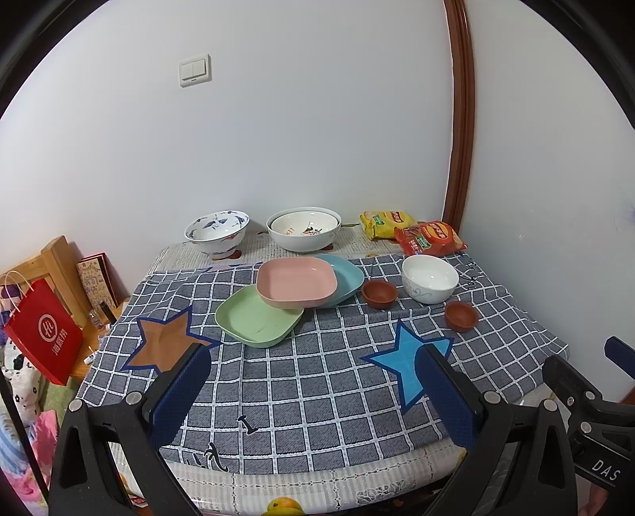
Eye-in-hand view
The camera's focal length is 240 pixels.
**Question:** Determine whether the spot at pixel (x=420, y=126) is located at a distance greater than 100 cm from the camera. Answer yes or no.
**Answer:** No.

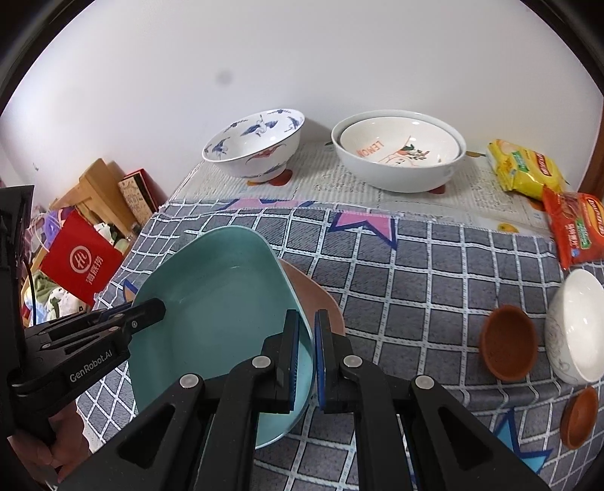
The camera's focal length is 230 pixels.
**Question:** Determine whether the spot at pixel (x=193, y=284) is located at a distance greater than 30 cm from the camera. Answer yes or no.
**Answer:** No.

